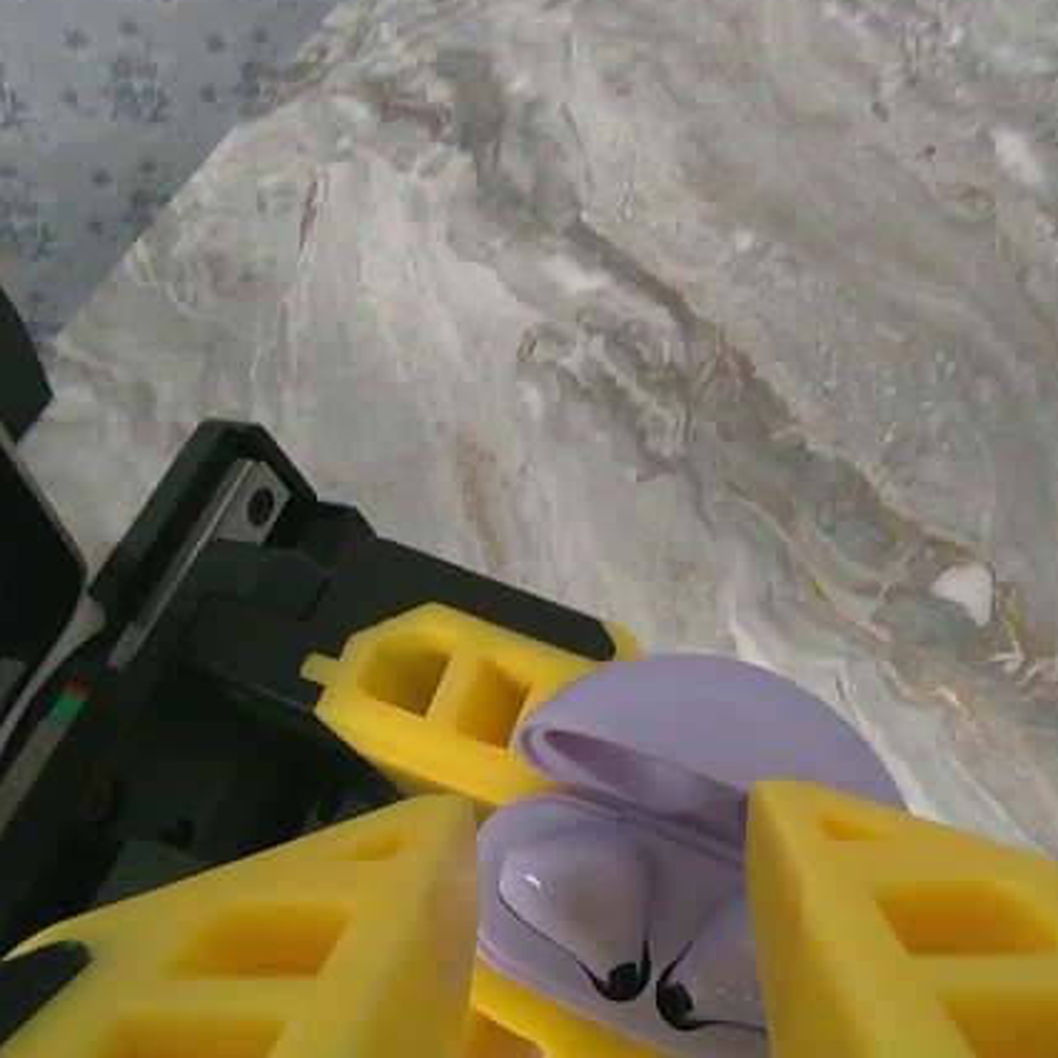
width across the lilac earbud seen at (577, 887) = 1.6cm.
